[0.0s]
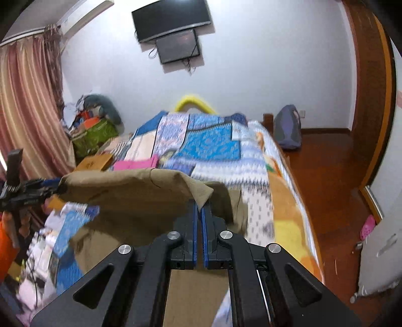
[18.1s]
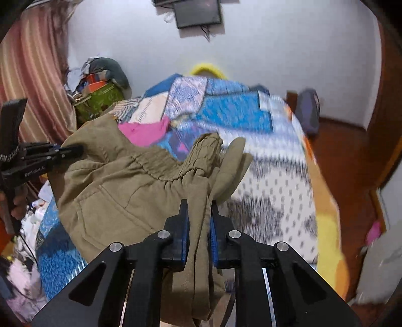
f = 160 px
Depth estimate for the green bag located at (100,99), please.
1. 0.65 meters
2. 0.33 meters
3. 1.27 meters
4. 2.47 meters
3
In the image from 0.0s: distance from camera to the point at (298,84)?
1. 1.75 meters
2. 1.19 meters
2
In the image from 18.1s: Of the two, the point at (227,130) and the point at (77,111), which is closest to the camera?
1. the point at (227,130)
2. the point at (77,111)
1
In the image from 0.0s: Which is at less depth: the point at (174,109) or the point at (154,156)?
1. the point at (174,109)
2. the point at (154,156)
2
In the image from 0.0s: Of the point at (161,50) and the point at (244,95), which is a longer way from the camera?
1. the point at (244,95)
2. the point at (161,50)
1
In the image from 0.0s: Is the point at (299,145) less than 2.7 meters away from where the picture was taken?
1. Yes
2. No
1
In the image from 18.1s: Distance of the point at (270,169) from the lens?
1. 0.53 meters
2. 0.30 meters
2
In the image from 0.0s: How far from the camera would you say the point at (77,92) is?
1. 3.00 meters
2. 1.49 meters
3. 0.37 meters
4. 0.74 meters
2
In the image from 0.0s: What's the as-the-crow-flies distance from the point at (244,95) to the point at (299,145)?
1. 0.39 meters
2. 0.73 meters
2
